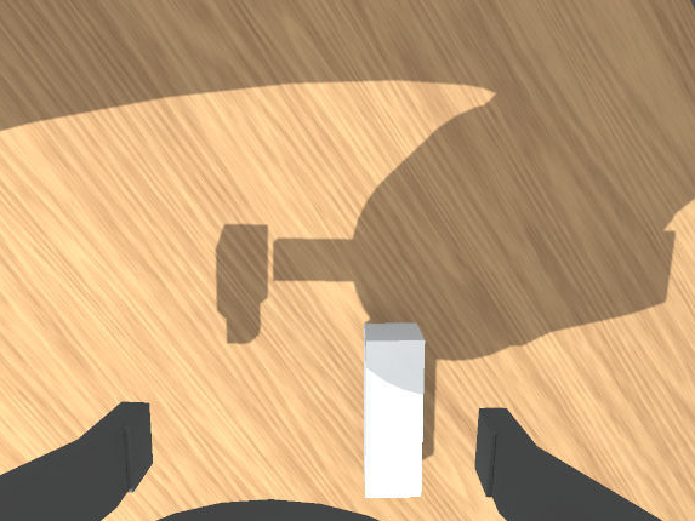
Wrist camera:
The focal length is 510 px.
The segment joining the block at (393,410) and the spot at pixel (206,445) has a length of 3.4 in.
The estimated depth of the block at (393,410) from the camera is 7.8 in.
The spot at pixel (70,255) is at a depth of 8.2 in.
